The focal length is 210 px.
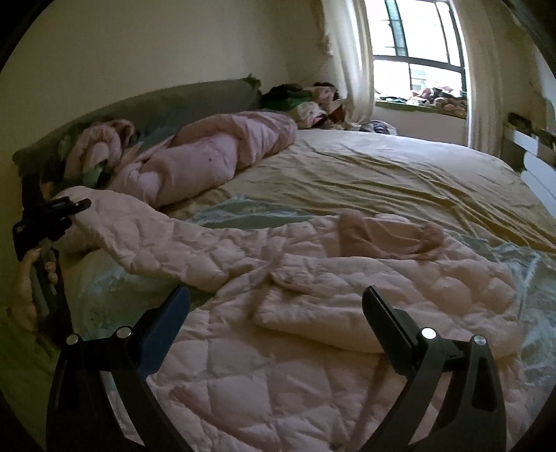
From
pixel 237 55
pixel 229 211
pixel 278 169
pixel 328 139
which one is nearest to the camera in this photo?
pixel 229 211

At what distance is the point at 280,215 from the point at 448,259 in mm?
412

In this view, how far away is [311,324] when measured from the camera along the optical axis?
233 millimetres

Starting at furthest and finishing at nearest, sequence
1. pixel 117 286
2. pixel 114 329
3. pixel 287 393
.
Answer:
pixel 117 286, pixel 114 329, pixel 287 393

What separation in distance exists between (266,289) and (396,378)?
225mm

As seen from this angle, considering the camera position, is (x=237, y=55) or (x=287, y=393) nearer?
(x=287, y=393)

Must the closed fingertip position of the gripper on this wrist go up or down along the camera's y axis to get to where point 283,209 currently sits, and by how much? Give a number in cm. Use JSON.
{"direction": "up", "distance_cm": 9.1}

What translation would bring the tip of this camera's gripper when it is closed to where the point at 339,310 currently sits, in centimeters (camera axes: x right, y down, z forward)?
(7.3, 6.0, 10.3)

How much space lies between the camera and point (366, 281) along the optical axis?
0.888ft

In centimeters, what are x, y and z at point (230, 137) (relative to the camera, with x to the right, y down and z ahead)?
(-20.3, -39.9, 86.1)

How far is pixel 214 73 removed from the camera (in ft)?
5.184

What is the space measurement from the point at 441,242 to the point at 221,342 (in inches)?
16.40

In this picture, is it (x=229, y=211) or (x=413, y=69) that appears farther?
(x=413, y=69)

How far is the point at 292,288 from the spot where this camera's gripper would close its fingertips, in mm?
173

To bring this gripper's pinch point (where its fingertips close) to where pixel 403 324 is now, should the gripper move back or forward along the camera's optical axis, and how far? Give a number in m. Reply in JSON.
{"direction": "back", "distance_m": 0.058}

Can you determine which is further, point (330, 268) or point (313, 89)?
point (313, 89)

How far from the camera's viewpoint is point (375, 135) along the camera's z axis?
1.310 meters

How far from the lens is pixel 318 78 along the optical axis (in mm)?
2202

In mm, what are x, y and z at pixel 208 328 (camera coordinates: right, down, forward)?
(-99, 145, 275)

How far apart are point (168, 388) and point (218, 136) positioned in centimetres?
88.7

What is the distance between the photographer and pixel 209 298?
14.24 inches

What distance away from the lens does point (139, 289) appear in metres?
0.396

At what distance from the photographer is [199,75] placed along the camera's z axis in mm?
1468

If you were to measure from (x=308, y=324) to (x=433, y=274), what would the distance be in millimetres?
206

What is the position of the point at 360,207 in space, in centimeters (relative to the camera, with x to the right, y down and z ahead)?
(22.9, -5.9, 55.1)

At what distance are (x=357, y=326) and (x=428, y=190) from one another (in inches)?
22.78

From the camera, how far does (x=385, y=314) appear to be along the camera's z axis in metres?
0.083
